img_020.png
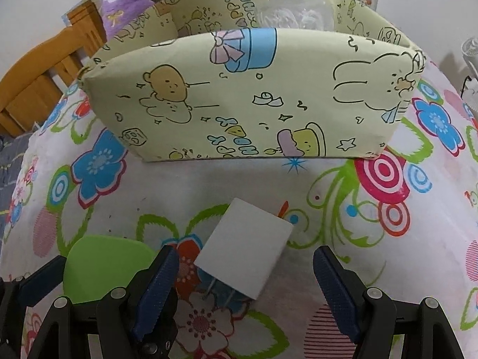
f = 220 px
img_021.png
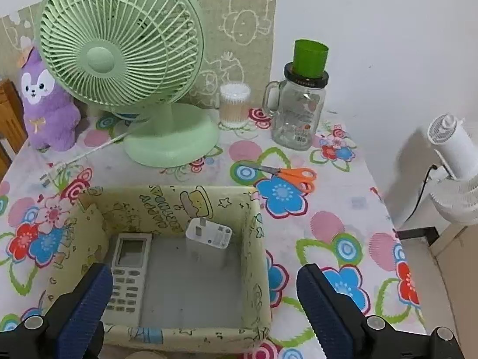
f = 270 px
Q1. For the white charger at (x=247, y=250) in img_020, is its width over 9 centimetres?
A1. Nope.

